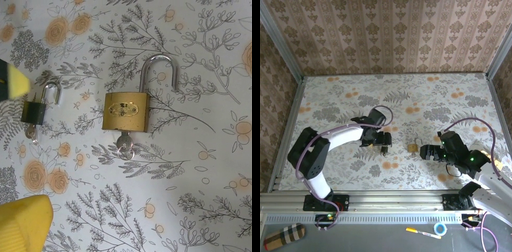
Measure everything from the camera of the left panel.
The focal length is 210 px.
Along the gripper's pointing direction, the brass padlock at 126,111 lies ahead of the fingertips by 12 centimeters.
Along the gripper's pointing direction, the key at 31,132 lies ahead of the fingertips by 17 centimeters.
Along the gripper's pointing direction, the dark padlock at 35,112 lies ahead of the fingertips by 17 centimeters.
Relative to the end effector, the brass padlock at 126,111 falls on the left.
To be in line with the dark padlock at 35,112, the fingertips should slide 15 centimeters left.
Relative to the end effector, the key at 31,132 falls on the left.
